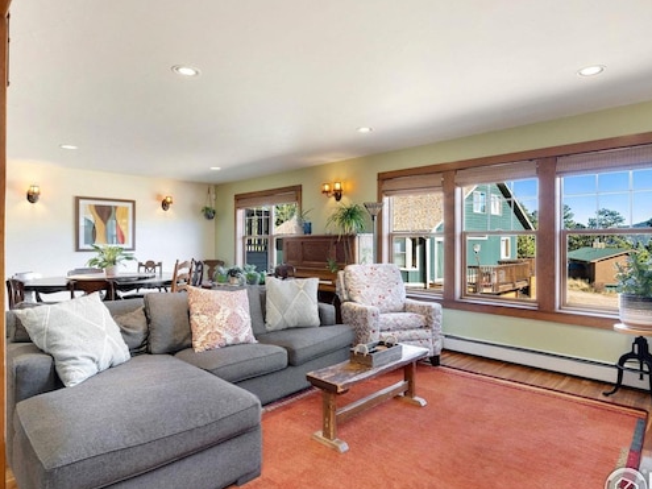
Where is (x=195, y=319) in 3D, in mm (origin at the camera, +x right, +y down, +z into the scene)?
(-956, 557, 2995)

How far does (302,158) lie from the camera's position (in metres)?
5.73

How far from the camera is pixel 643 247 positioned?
3461 mm

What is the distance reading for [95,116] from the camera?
12.9 feet

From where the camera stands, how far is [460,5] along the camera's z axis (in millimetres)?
2058

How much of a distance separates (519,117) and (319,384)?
10.3ft

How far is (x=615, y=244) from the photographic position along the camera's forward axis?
3605 millimetres

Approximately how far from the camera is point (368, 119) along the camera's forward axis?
3909 millimetres

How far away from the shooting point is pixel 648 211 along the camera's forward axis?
11.1 ft

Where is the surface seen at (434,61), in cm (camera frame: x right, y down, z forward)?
(73, -122, 267)

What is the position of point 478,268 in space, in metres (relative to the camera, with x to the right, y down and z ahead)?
(1.79, 0.28, 4.59)

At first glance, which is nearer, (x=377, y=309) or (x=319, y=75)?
(x=319, y=75)

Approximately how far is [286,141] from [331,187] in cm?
126

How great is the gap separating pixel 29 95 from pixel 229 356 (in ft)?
8.87

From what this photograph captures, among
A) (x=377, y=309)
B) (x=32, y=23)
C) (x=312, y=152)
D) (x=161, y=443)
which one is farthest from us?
(x=312, y=152)

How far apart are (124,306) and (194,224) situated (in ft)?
17.0

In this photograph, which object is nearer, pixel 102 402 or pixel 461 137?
pixel 102 402

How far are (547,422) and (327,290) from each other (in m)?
2.94

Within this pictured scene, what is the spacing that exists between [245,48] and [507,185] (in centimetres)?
309

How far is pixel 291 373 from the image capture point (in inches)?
123

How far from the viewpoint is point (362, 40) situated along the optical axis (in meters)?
2.42

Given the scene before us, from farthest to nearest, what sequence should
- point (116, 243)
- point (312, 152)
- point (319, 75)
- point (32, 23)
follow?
point (116, 243) > point (312, 152) > point (319, 75) > point (32, 23)

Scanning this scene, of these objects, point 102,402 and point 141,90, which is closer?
point 102,402
